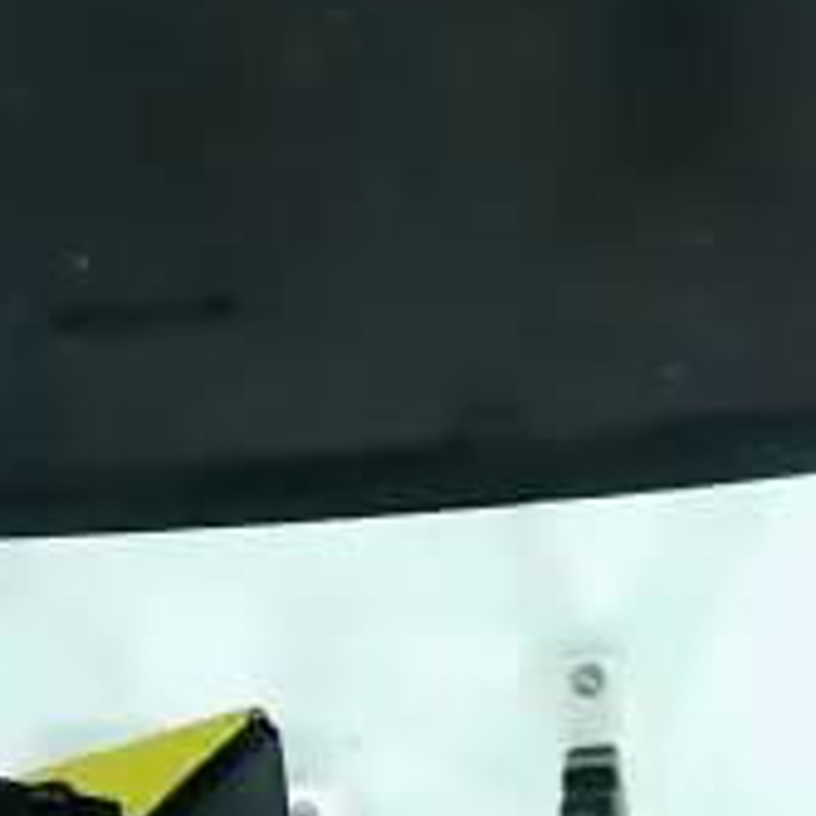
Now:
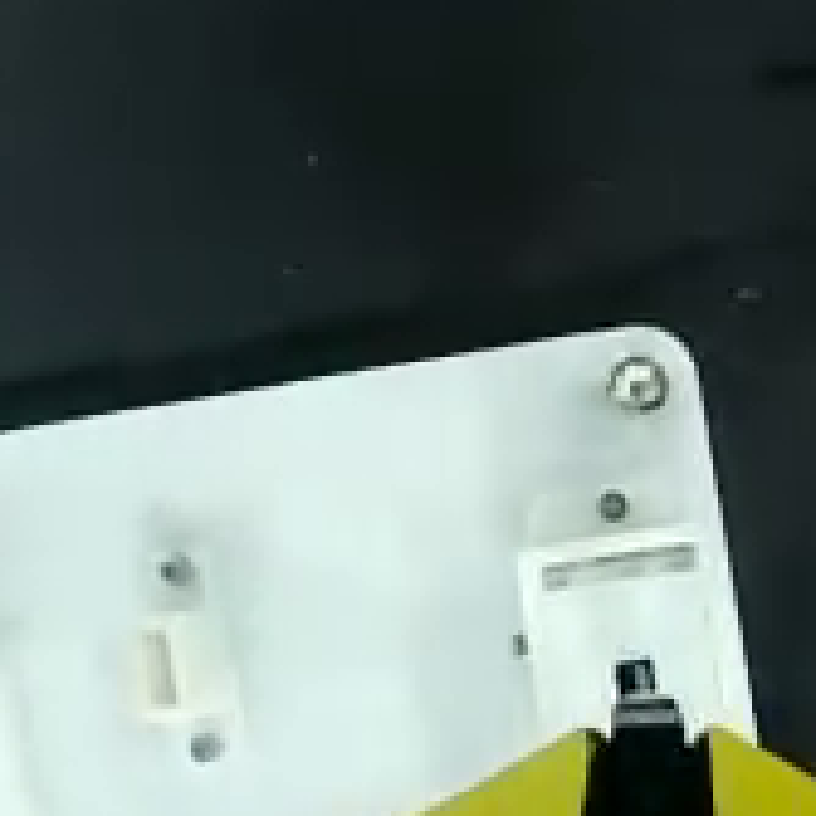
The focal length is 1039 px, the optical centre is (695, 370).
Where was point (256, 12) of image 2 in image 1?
[633, 79]
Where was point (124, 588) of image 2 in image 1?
[506, 696]
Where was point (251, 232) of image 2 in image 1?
[649, 320]
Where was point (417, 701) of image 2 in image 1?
out of view
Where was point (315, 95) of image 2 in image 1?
[711, 181]
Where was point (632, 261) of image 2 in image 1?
out of view
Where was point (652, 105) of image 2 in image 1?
out of view
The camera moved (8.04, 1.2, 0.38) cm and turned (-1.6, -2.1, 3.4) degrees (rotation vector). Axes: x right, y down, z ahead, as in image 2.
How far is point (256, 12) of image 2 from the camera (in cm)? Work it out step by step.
Match in image 1: (633, 79)
Lens distortion: too large to triangulate
Depth ≈ 18.7 cm
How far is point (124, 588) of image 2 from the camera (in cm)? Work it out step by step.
Match in image 1: (506, 696)
Lens distortion: too large to triangulate
Depth ≈ 16.4 cm
